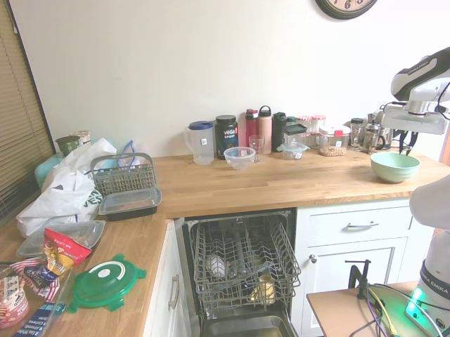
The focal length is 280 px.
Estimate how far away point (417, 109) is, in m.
0.934
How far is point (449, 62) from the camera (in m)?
0.664
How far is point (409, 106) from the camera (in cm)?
94.8
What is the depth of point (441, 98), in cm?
82.9
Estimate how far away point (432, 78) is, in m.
0.728
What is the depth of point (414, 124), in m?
0.978
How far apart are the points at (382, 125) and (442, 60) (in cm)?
36.6
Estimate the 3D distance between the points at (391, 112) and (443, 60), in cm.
32.9
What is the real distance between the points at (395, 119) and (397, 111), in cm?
2.8
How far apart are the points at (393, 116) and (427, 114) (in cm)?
9.8
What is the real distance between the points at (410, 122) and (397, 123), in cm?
4.0
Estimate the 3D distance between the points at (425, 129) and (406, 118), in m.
0.072
